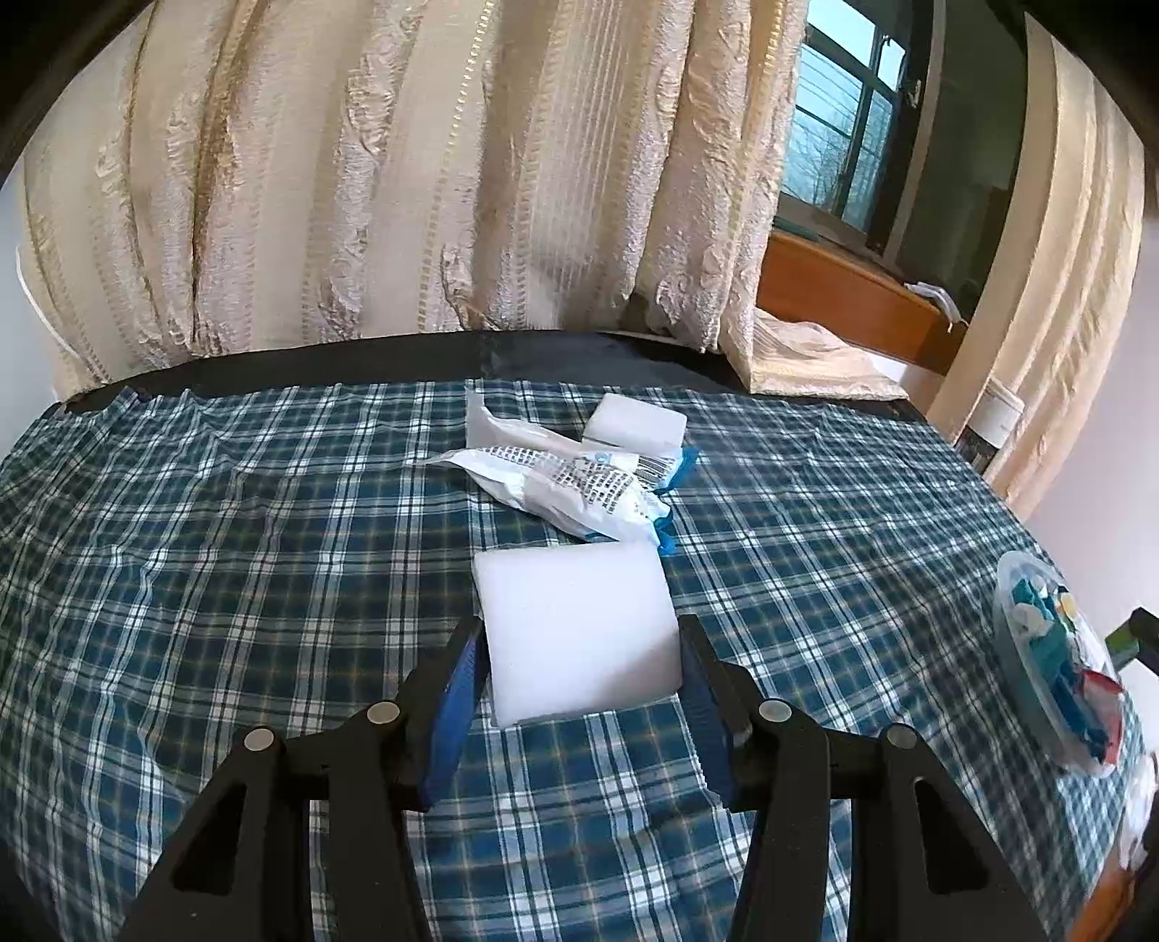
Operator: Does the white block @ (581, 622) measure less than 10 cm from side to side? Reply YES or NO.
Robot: YES
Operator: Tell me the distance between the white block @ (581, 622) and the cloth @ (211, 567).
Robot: 20.0 cm
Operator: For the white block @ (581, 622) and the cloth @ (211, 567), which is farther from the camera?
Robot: the cloth
